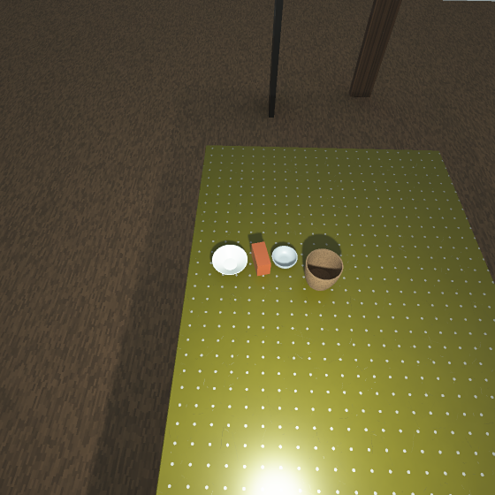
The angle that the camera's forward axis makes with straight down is 34°.
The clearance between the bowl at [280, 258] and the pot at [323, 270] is 0.035 m.
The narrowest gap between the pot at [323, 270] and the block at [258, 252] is 0.099 m.
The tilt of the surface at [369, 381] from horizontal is 0°.
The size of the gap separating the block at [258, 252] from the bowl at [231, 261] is 0.019 m.
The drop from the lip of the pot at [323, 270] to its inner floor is 0.087 m.
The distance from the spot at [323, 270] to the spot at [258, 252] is 0.216 m.
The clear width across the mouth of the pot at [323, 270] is 0.101 m.
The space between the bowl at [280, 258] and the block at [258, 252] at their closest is 0.015 m.
